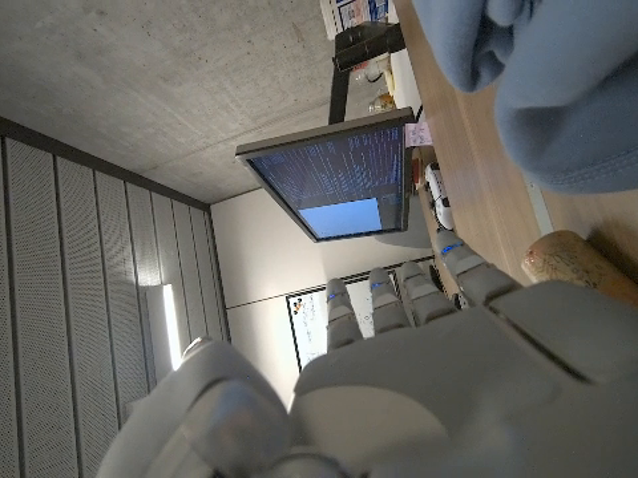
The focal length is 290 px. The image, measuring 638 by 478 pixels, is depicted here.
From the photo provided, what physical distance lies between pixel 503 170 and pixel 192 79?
137.4 centimetres

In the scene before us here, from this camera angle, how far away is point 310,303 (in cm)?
201.1

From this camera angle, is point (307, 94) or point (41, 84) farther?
point (307, 94)

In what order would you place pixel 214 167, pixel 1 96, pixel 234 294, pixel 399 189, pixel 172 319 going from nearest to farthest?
pixel 399 189 → pixel 1 96 → pixel 172 319 → pixel 214 167 → pixel 234 294

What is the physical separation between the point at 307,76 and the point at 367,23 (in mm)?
748

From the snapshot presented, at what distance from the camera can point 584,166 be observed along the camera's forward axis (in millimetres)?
128

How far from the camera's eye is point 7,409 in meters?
1.023

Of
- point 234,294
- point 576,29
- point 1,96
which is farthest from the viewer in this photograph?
point 234,294

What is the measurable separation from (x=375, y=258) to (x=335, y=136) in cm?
169.5

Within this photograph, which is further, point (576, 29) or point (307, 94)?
point (307, 94)

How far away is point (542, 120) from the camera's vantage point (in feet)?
0.403

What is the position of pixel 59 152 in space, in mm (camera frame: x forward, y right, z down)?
(1456, -1283, -392)

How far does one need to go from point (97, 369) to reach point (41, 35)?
1251 mm

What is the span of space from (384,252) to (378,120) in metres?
1.707

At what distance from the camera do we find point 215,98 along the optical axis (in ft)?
4.744

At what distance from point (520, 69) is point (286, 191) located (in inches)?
28.61

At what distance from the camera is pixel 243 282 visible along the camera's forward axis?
2434 mm

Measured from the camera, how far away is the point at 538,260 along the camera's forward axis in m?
0.184

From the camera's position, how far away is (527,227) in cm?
26.3

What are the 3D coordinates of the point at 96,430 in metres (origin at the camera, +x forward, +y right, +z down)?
(1.282, -1.008, 0.800)

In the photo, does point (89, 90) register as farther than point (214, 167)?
No

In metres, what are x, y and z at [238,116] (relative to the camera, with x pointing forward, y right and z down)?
(1.606, -0.433, -0.603)

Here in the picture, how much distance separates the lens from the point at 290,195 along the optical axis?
834mm
